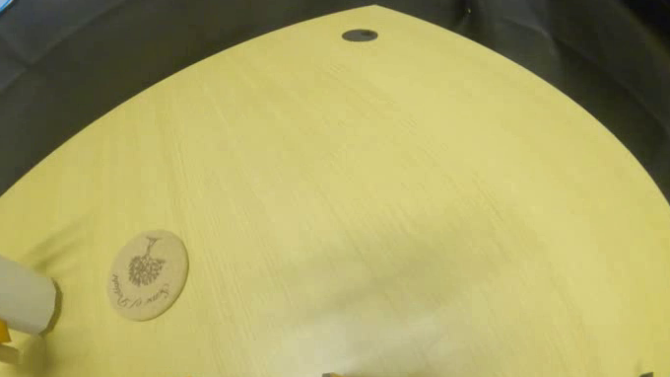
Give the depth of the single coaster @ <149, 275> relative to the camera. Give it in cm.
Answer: 23 centimetres.
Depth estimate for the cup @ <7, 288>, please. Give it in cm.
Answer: 16 centimetres.
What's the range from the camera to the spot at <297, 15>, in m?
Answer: 0.56 metres.
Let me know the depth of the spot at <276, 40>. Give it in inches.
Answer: 20 inches.
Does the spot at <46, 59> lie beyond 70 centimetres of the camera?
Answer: No.
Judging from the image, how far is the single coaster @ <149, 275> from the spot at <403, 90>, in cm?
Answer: 34 centimetres.
